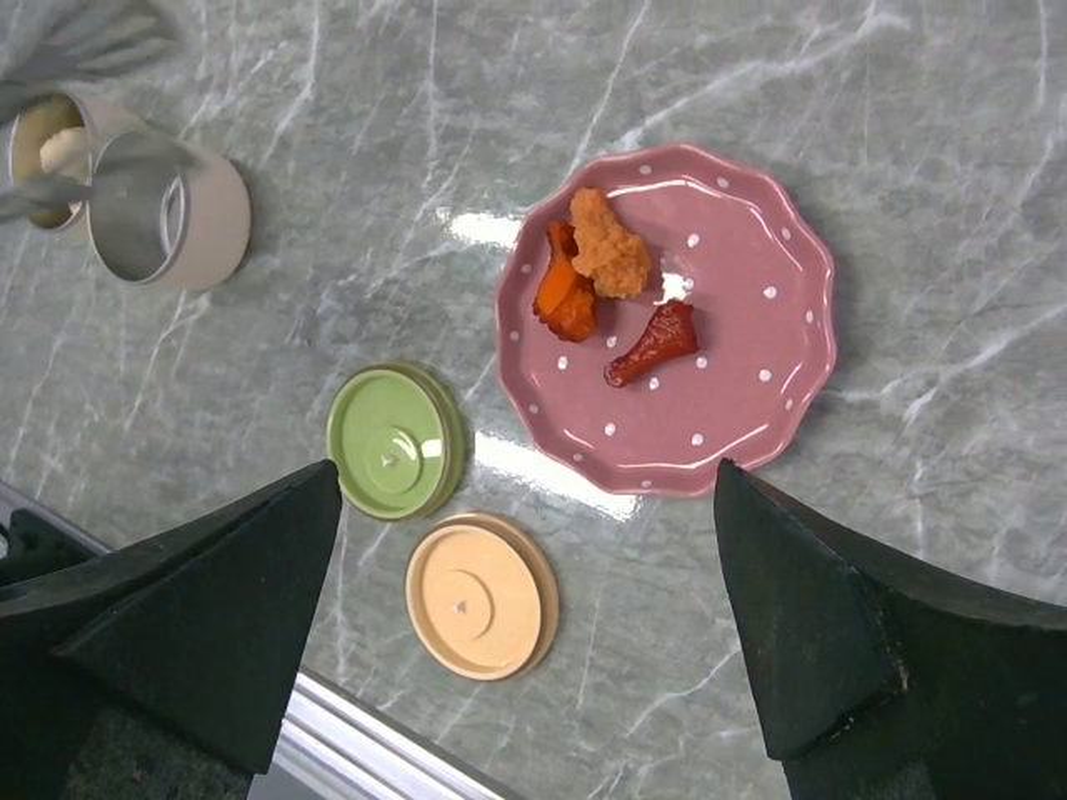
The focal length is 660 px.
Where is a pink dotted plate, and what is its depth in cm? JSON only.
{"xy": [731, 245], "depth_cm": 35.7}
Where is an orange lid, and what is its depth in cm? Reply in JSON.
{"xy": [484, 595], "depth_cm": 43.4}
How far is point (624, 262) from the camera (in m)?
0.349
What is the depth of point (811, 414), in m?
0.354
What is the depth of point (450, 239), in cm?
44.4
